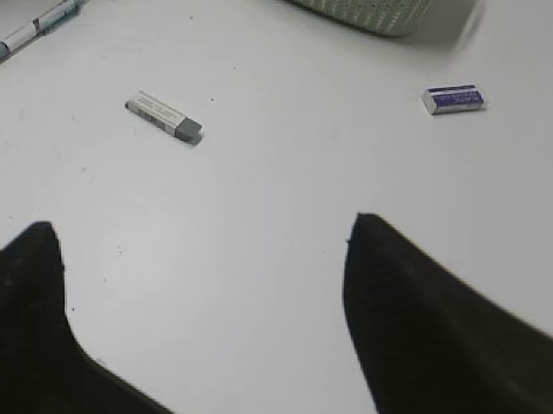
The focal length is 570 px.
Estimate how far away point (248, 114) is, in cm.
44.2
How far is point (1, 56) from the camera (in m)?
0.450
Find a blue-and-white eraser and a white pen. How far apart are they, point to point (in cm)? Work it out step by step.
Blue-and-white eraser: at (465, 97), depth ≈ 45.9 cm
White pen: at (66, 9), depth ≈ 48.5 cm
Difference across the image ≈ 33.2 cm
Depth difference = 48.5 − 45.9 = 2.6 cm
Straight-line distance = √(difference across the image² + depth difference²) = √(33.2² + 2.6²) = 33.3 cm
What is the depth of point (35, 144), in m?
0.407
